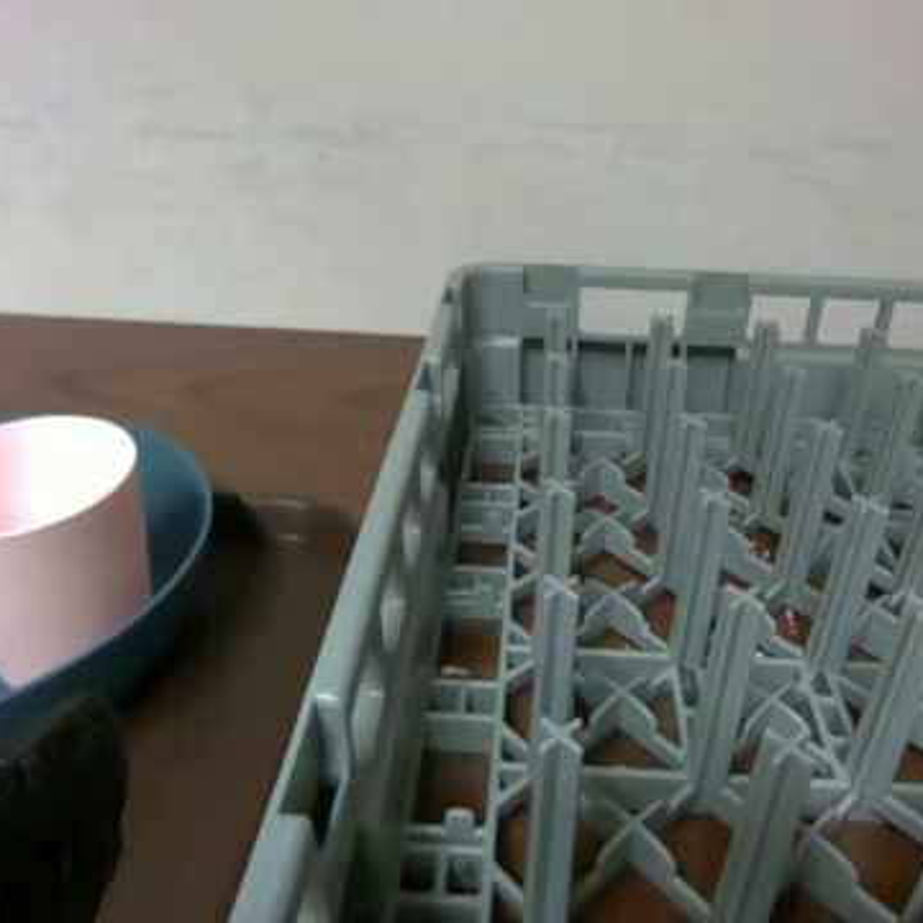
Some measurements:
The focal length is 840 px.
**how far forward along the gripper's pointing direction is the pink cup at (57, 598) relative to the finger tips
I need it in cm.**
approximately 15.7 cm

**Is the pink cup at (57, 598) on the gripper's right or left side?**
left

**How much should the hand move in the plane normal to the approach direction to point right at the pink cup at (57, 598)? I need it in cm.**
left 15.2 cm; down 8.5 cm

